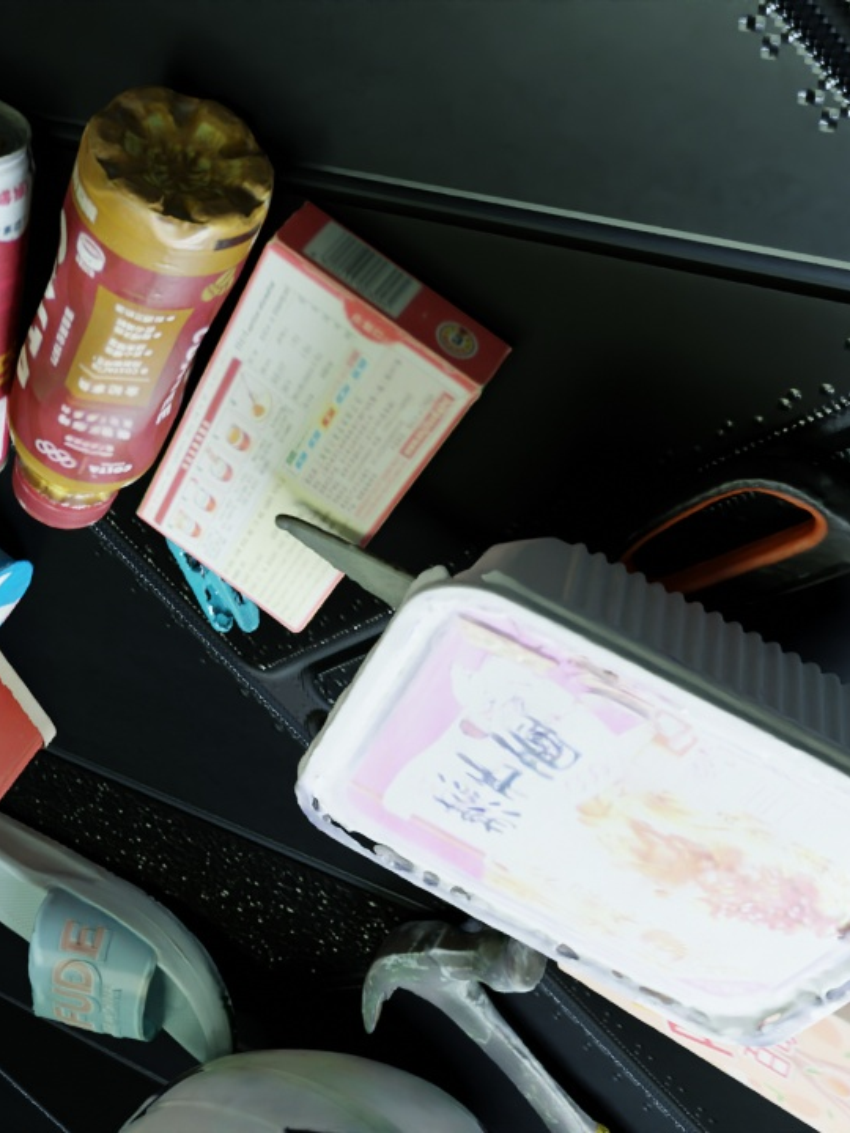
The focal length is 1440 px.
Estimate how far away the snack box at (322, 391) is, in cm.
48.5
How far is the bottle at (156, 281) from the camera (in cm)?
47.8
